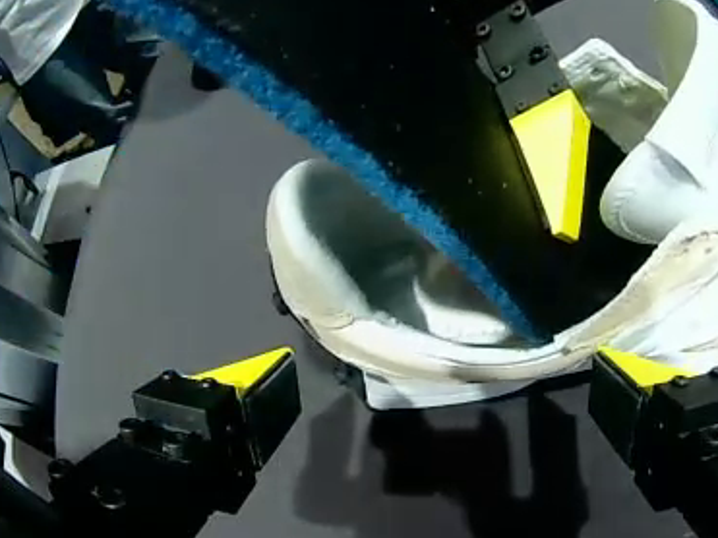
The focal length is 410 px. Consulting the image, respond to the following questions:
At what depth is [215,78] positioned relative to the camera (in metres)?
0.339

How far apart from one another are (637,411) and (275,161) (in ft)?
0.847

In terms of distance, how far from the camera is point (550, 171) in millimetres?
98

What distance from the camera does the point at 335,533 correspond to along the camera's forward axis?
0.585 ft

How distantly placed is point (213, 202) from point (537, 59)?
0.235m

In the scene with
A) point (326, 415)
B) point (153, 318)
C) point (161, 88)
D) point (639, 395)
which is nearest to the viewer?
point (639, 395)

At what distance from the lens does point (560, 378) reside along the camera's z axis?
0.577ft

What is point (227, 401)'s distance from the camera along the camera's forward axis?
81 millimetres

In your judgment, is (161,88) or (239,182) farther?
(161,88)

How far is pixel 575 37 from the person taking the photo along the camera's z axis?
24.9 centimetres

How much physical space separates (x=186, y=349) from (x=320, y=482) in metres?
0.114

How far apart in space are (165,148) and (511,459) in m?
0.340

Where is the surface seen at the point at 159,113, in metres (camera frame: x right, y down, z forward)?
(-0.200, -0.139, 0.346)

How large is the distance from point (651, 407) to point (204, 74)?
1.355 feet

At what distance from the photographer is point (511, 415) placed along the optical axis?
0.580 ft

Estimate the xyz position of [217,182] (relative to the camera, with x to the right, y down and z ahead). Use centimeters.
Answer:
(-10.5, -5.9, 28.4)

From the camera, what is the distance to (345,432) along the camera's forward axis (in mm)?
197

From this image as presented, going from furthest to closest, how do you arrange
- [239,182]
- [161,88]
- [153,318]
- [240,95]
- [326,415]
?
1. [161,88]
2. [240,95]
3. [239,182]
4. [153,318]
5. [326,415]

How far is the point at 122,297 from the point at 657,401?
0.313m

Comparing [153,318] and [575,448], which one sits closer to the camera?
[575,448]

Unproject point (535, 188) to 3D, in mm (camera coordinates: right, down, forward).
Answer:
(47, -21, 101)

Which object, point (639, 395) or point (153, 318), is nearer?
point (639, 395)

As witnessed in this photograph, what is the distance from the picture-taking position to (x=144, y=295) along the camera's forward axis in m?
0.265
